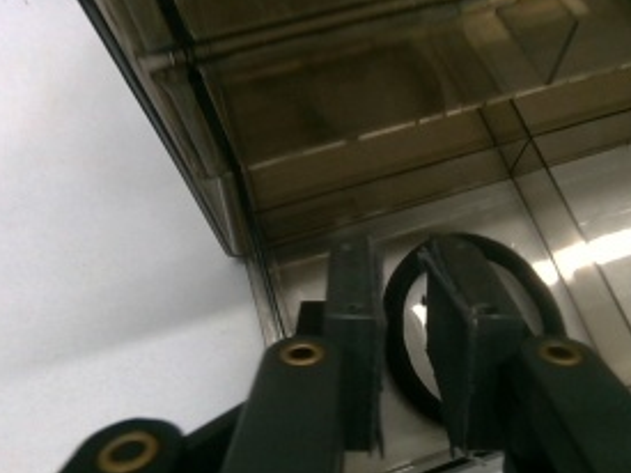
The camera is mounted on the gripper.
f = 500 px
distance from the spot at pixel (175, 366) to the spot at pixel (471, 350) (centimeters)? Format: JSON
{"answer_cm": 8.5}

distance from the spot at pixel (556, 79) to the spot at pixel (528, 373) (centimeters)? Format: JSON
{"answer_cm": 7.4}

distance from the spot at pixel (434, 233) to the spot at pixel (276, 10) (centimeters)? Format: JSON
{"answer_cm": 8.0}

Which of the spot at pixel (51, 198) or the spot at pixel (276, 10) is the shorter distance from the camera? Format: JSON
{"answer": "spot at pixel (276, 10)"}

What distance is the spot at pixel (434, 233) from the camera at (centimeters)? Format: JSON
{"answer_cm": 13.7}

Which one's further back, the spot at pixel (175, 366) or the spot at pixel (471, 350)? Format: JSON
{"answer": "spot at pixel (175, 366)"}

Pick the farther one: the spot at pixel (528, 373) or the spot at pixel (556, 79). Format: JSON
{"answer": "spot at pixel (556, 79)"}

